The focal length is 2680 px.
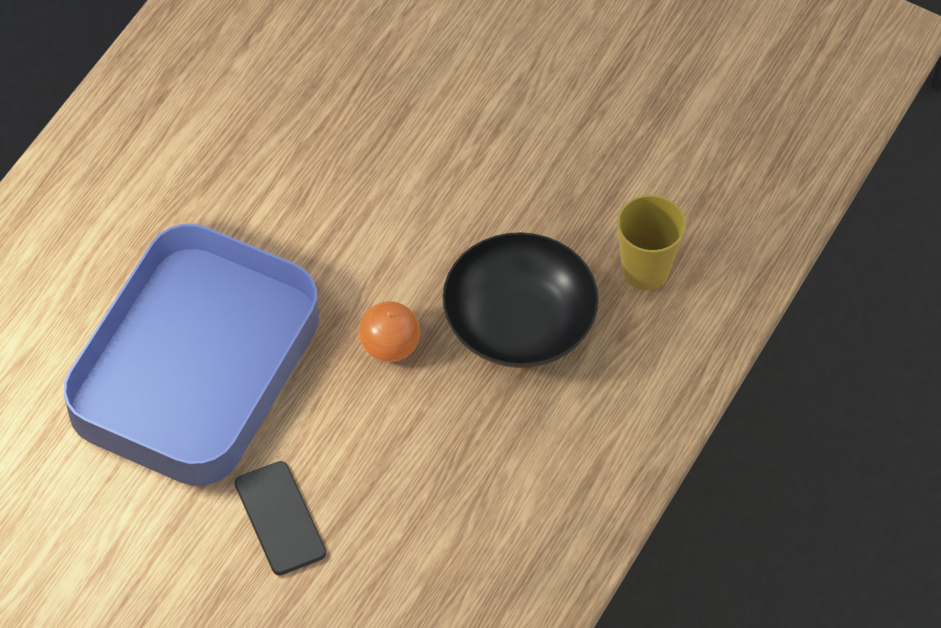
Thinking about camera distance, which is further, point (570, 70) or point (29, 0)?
point (29, 0)

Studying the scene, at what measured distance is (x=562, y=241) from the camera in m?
3.52

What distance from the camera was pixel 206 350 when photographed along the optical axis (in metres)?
3.42

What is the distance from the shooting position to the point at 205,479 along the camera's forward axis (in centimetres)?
331.0

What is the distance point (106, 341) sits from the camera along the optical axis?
11.210 feet

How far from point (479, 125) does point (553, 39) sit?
0.18m

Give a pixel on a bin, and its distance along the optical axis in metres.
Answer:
(192,354), 3.417 metres

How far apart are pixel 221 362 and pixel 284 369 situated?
9.1 centimetres

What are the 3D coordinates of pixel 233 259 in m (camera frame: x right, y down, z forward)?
(-0.309, -0.071, 3.483)

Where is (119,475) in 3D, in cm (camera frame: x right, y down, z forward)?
(-43.7, 20.1, 332.9)

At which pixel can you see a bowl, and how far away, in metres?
[520,299], 3.463 metres

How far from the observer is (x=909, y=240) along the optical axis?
435.1 cm

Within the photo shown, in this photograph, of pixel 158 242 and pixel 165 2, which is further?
pixel 165 2

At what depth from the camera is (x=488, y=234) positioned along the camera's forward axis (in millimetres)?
3519

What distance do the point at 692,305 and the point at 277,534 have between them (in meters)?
0.62

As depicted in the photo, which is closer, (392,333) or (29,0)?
(392,333)

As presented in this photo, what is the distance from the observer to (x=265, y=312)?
11.322 feet

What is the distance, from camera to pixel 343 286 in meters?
3.48

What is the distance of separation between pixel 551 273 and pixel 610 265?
84 millimetres
